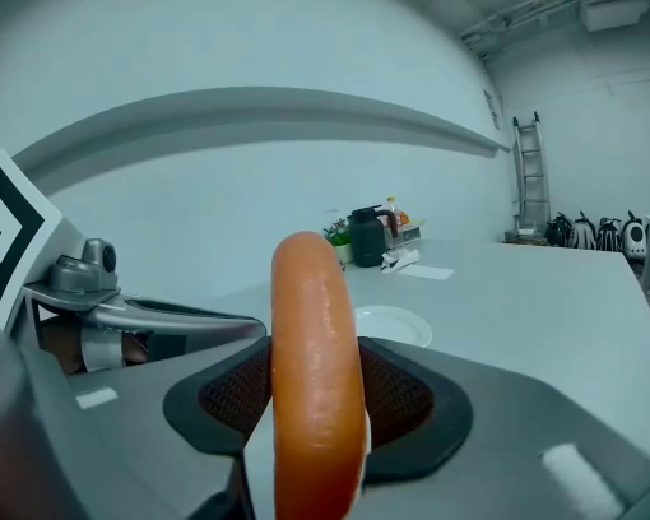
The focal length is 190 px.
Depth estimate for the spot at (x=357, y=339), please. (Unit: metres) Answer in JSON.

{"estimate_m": 0.104}

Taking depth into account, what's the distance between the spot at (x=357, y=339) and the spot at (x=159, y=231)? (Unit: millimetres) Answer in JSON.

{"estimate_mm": 776}

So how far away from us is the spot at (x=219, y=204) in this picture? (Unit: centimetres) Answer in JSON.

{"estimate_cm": 64.5}

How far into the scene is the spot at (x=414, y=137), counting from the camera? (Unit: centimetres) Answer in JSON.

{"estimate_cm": 109.8}

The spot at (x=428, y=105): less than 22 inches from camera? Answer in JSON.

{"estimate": false}

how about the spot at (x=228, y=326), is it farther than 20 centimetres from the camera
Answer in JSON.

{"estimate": false}

